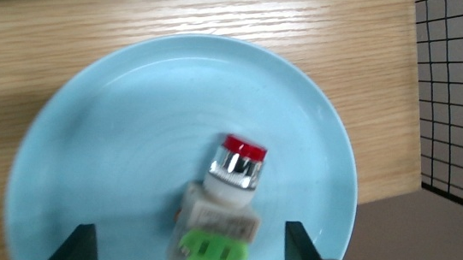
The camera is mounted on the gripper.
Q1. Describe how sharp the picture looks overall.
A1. somewhat soft and blurry

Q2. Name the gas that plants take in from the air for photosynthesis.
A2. carbon dioxide

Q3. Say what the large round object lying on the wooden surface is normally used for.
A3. serving or holding food

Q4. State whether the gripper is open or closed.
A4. The gripper is open, with its two dark fingertips far apart.

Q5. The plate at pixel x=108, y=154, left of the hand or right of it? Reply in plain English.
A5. Left for the plate at pixel x=108, y=154.

